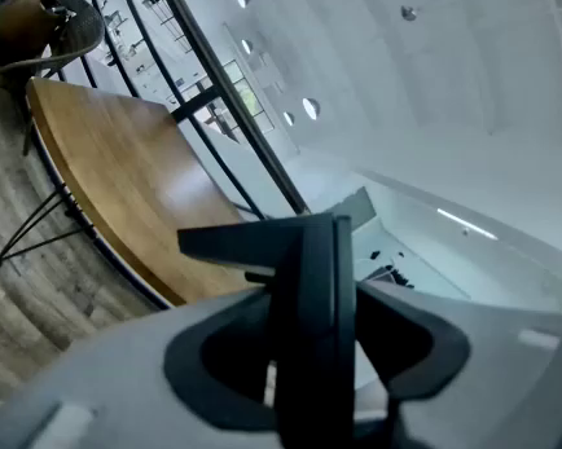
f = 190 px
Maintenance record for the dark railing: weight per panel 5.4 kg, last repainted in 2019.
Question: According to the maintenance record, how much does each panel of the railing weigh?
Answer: Each panel of the railing weighs 5.4 kg.

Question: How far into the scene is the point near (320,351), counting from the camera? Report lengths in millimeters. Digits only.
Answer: 85

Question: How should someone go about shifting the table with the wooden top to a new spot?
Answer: Clear anything off it first, then lift it by opposite edges with a helper rather than dragging it across the floor.

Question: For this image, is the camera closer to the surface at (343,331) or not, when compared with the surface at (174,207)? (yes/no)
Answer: yes

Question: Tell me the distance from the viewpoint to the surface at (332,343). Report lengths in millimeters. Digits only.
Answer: 84

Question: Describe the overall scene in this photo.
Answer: This is a tilted view of a bright indoor space with a white ceiling and ceiling lights. A wooden-topped table stands on a wood-look floor next to a dark railing, with more of the building visible beyond it. A dark gripper fills the lower foreground.

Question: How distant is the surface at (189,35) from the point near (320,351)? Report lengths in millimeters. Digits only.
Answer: 1504

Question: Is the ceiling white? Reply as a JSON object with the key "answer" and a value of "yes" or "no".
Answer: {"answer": "yes"}

